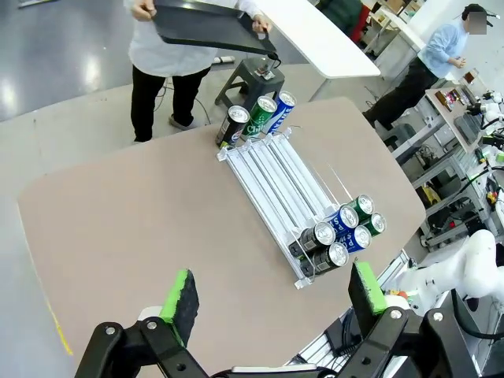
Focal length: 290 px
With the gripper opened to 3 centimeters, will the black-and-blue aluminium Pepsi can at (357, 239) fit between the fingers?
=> no
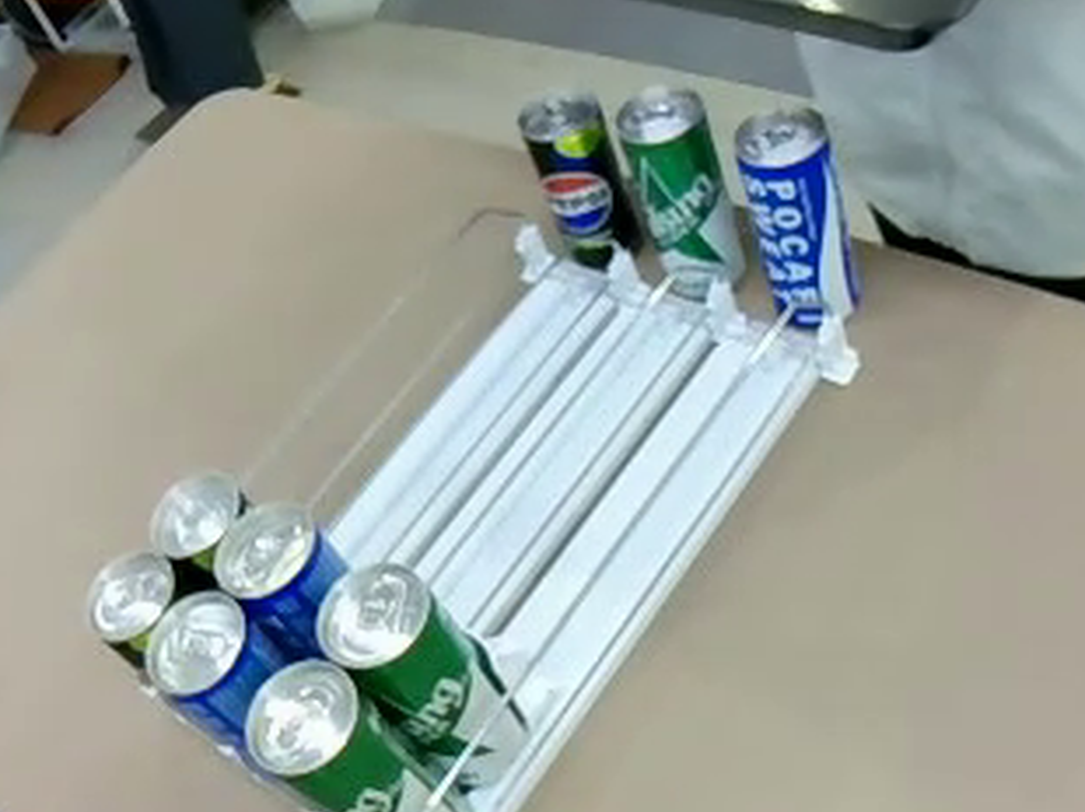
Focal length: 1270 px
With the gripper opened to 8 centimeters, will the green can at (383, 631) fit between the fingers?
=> yes
